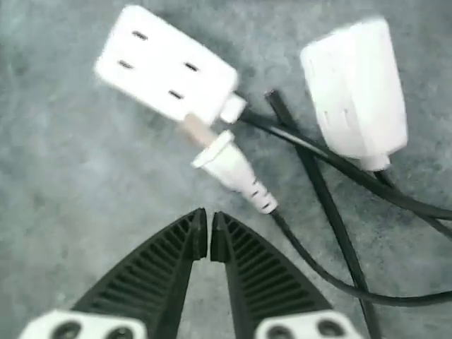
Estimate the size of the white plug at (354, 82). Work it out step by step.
Real span ≈ 5.6 cm
Endpoints: (340, 29), (379, 169)
Span in the image = √((379 − 340)² + (169 − 29)²) = 145 px
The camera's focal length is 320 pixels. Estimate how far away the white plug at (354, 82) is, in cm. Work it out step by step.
Distance from the camera = focal length × real span ÷ span in the image = 320 × 5.6 ÷ 145 = 12.4 cm
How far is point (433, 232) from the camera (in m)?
0.154
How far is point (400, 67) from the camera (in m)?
0.143
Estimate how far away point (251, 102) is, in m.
0.145
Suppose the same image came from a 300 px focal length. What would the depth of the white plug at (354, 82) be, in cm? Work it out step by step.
Distance from the camera = focal length × real span ÷ span in the image = 300 × 5.6 ÷ 145 = 11.6 cm
